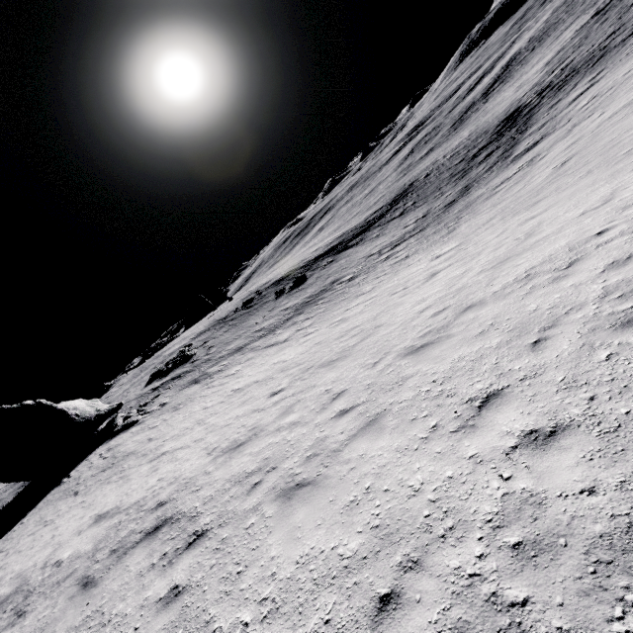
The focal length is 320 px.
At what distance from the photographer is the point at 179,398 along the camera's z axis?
2078 centimetres

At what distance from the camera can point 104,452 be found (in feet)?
59.0

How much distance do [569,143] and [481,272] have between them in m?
14.6

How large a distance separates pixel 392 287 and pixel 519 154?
16872 millimetres

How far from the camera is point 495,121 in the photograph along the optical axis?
118 ft

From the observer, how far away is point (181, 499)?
8.13m

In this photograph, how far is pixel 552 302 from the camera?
5.83 metres

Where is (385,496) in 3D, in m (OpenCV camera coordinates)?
(0.90, 2.36, 4.16)

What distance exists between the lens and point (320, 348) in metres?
13.9

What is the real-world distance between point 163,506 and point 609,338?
10.1 m

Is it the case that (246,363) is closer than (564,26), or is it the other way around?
(246,363)

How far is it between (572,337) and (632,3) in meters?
46.0

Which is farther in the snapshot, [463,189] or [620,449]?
[463,189]

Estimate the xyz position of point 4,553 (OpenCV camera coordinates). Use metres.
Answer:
(-12.52, 9.50, 12.70)

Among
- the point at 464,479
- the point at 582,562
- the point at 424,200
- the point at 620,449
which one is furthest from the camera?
the point at 424,200

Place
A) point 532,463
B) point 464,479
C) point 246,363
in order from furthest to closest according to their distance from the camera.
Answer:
1. point 246,363
2. point 464,479
3. point 532,463

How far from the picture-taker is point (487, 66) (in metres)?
73.5

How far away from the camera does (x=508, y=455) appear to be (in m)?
3.55

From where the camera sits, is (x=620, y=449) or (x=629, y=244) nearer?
(x=620, y=449)

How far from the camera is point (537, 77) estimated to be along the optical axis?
35969 mm

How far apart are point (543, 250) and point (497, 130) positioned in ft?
108

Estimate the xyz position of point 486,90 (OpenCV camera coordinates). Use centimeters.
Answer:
(2919, -3889, 5447)

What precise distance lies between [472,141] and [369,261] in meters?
22.0
